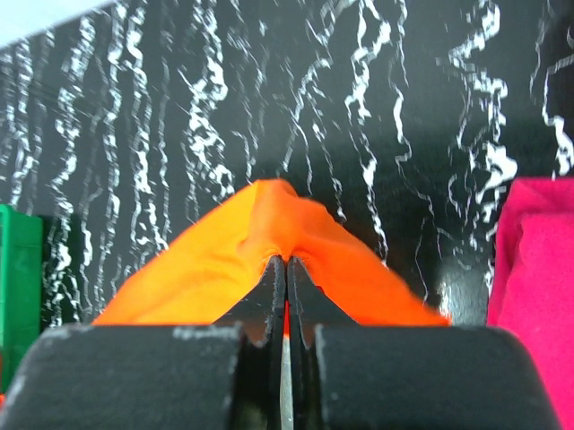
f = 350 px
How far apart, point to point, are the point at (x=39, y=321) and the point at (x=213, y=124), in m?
Roughly 0.418 m
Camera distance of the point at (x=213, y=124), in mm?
Roughly 467 mm
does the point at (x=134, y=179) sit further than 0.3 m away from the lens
Yes
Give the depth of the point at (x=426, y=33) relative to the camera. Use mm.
Roughly 376 mm
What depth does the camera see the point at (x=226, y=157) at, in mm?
Roughly 453 mm
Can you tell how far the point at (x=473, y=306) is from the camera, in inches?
Roughly 13.1 in
